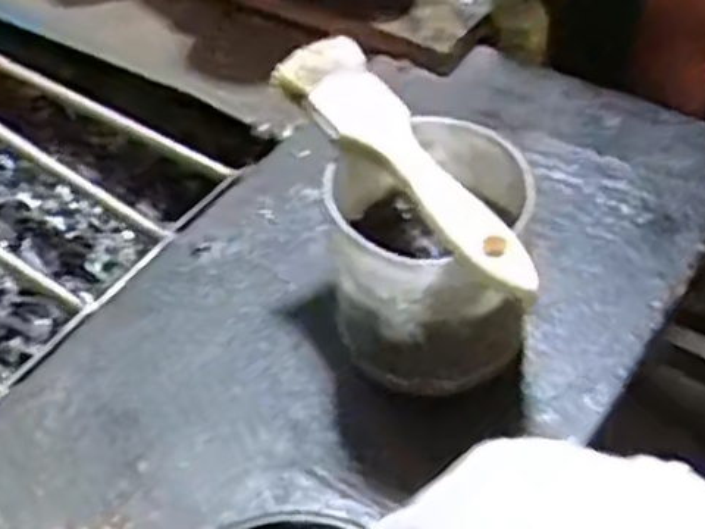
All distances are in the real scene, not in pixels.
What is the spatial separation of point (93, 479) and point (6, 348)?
0.700 feet

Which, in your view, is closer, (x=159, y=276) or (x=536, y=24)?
(x=159, y=276)

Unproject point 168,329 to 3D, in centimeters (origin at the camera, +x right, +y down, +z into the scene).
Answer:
(-9.3, 3.3, 49.4)

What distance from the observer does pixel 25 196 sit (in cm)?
72.3

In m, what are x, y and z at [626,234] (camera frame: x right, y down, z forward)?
(0.144, -0.016, 0.508)

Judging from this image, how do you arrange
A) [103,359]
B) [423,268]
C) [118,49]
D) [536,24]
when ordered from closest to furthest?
[423,268], [103,359], [536,24], [118,49]

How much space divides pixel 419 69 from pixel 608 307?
0.232 meters

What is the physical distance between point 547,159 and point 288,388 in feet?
0.682

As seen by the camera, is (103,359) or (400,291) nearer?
(400,291)

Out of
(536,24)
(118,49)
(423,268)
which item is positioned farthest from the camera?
(118,49)

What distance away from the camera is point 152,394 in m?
0.463

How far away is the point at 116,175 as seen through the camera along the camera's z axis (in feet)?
2.436

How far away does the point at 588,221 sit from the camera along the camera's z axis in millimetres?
524

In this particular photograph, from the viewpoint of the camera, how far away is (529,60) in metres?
0.628

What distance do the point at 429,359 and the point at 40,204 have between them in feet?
1.303

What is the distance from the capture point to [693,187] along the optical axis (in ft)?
1.680

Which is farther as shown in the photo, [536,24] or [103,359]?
[536,24]

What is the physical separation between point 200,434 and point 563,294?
186 mm

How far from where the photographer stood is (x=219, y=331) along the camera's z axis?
0.490 metres

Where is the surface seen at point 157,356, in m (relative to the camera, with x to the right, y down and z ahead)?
(-0.095, 0.045, 0.481)

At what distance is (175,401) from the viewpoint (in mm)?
459

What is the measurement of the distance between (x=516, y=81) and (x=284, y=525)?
32.3 centimetres

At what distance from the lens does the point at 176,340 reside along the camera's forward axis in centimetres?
48.9
